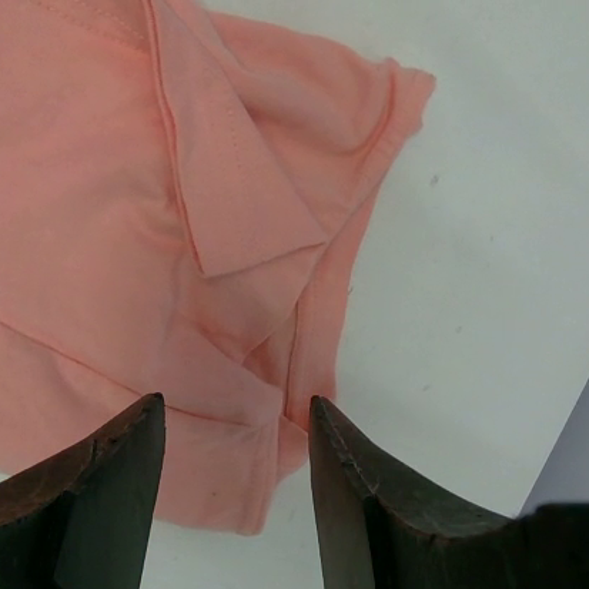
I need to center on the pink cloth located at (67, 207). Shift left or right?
left
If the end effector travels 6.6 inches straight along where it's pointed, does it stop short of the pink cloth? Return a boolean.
false
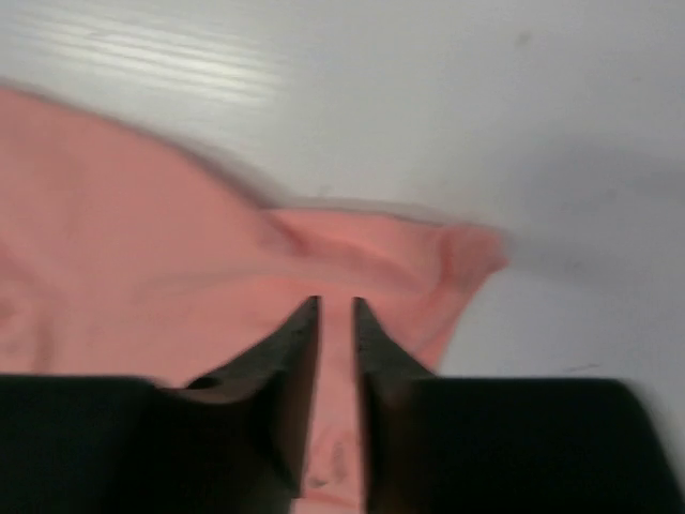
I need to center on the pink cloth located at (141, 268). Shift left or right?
left
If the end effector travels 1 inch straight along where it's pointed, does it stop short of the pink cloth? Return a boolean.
true
